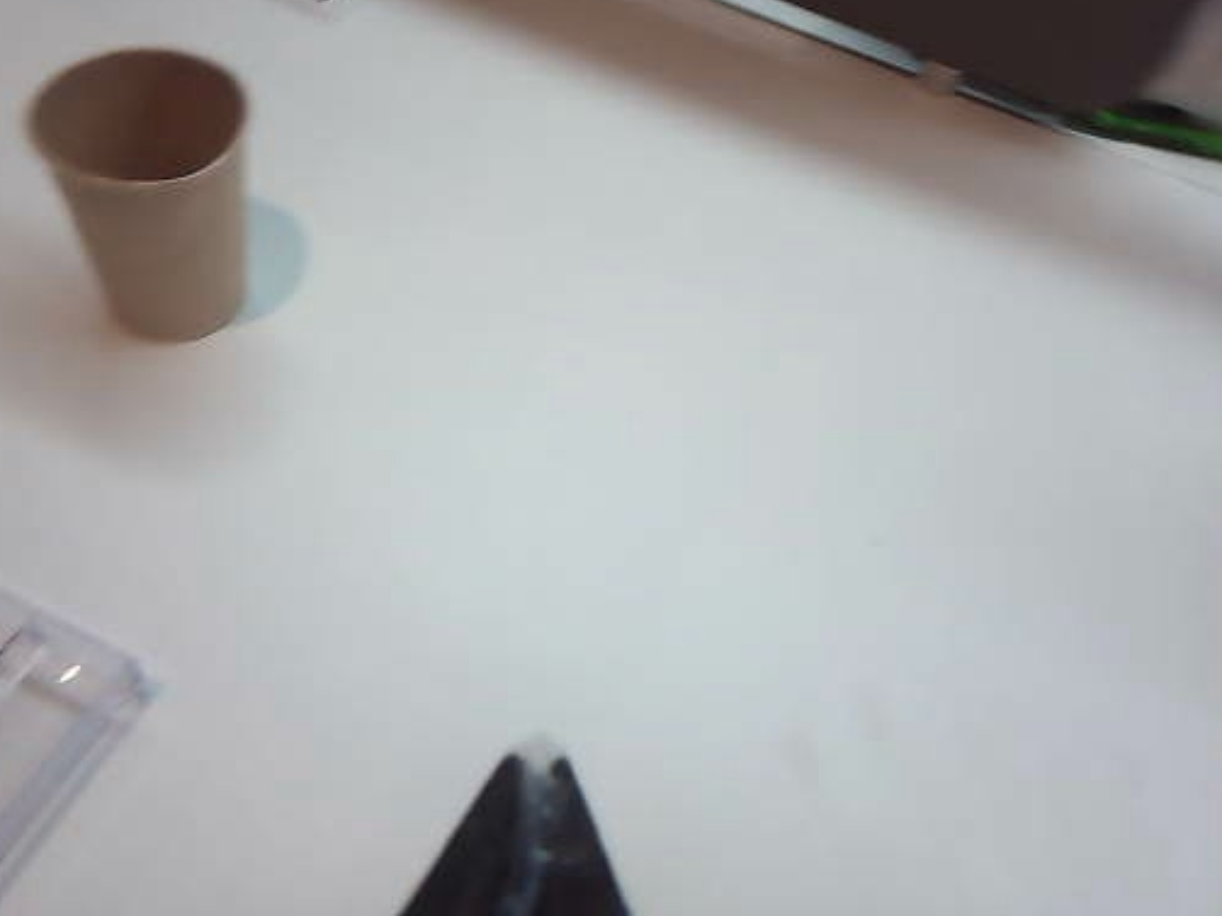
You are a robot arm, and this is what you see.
Query: Depth to the cup, please. Measure in cm. Reply in plain English.
Result: The camera sees the cup at a depth of 36.5 centimetres.
Query: Need the cup's length. Measure in cm. Reply in plain English.
Result: In real life, the cup is about 10.7 centimetres long.
